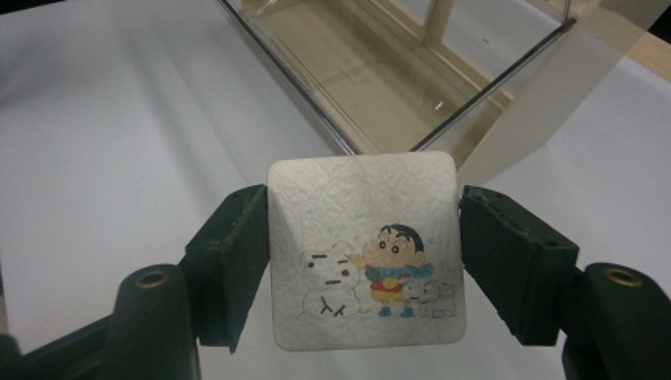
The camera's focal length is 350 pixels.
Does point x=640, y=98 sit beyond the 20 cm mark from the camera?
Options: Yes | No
Yes
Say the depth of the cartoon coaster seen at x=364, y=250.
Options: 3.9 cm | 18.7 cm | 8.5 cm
8.5 cm
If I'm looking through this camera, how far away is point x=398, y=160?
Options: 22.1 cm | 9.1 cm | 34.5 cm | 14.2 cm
9.1 cm
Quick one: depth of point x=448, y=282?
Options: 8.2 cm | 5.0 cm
8.2 cm
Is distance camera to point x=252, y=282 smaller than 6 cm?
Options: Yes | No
No
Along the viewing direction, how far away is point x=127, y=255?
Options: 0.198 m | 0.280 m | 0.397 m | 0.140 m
0.198 m
